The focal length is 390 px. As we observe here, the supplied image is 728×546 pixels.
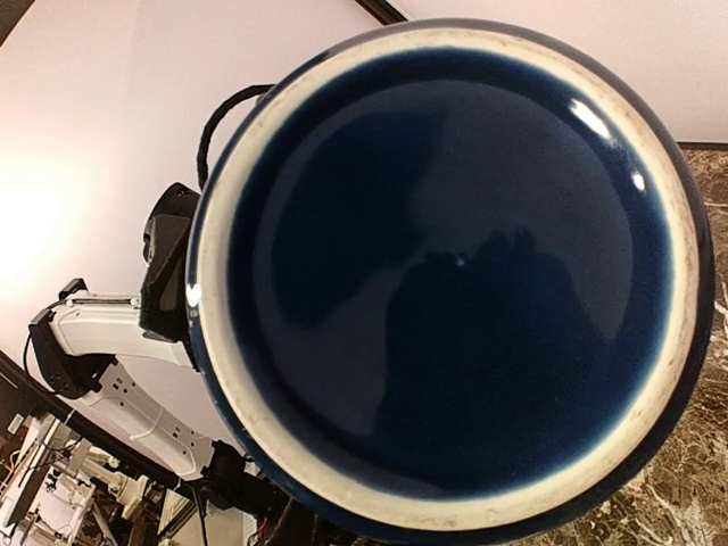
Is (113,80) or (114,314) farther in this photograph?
(113,80)

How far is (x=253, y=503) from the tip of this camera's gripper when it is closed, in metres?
0.54

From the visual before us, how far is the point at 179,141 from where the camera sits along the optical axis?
590mm

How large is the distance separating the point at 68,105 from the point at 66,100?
0.01 metres

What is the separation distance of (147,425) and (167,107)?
0.50 metres

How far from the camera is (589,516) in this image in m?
0.21

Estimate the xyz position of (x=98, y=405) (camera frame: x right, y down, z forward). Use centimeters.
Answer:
(-32.5, 16.8, 40.5)

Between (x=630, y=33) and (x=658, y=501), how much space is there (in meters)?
0.45

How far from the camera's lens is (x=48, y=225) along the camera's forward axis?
0.56 meters

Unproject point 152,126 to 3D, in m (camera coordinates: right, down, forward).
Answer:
(-0.341, -0.250, 0.573)

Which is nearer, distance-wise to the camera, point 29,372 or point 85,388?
point 85,388

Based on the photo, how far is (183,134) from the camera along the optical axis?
589 mm

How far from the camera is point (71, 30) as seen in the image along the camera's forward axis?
0.48 metres

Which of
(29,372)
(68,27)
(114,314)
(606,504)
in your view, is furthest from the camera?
(29,372)

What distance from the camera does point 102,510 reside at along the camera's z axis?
2.52 m

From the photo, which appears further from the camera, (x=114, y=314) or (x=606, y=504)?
(x=114, y=314)

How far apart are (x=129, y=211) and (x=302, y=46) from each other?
1.363 ft

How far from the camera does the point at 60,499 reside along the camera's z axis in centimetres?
237.0

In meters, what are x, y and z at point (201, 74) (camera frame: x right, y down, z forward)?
(-0.258, -0.339, 0.571)

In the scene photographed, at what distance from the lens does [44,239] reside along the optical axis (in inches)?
22.23

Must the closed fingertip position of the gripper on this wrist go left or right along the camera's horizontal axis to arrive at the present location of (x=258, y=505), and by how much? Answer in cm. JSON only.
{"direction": "left", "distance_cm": 14.6}

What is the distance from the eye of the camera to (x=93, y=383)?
1.267 ft

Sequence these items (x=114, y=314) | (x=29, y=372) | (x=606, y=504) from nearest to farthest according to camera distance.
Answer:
(x=606, y=504), (x=114, y=314), (x=29, y=372)

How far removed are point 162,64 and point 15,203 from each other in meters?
0.38

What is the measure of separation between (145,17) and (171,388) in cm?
70.6

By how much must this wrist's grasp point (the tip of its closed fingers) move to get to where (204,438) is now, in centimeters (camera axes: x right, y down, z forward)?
(-21.6, 18.6, 40.9)

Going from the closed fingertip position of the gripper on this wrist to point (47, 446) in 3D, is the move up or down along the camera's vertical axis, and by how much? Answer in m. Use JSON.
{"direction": "down", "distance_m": 0.364}
